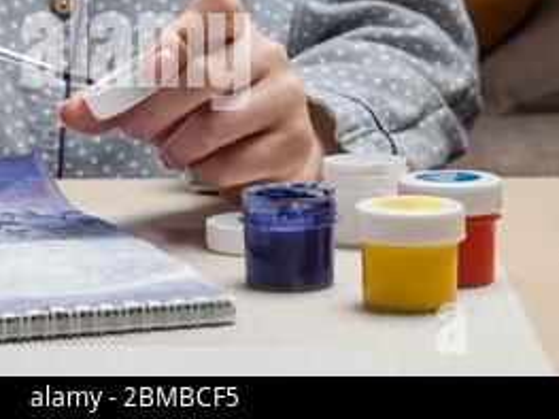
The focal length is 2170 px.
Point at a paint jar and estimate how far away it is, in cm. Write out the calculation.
Pixel: (411, 254)
Opposite edges: (402, 311), (417, 198)
Size in the image = sqrt((417 - 402)^2 + (311 - 198)^2) = 114 px
True size: about 4.3 cm
Depth = focal length * true size / size in the image = 2170 * 4.3 / 114 = 81.9 cm
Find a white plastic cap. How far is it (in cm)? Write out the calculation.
Pixel: (411, 222)
Opposite edges: (360, 220), (464, 222)
Size in the image = sqrt((464 - 360)^2 + (222 - 220)^2) = 104 px
True size: about 4.0 cm
Depth = focal length * true size / size in the image = 2170 * 4.0 / 104 = 83.5 cm
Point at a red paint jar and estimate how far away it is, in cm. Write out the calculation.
Pixel: (475, 215)
Opposite edges: (445, 171), (494, 279)
Size in the image = sqrt((494 - 445)^2 + (279 - 171)^2) = 119 px
True size: about 4.8 cm
Depth = focal length * true size / size in the image = 2170 * 4.8 / 119 = 87.5 cm
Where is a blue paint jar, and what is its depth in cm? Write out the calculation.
Pixel: (290, 237)
Opposite edges: (290, 186), (290, 290)
Size in the image = 290 - 186 = 104 px
True size: about 4.2 cm
Depth = focal length * true size / size in the image = 2170 * 4.2 / 104 = 87.6 cm
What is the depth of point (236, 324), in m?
0.82
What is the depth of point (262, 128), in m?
1.02
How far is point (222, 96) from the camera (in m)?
1.00
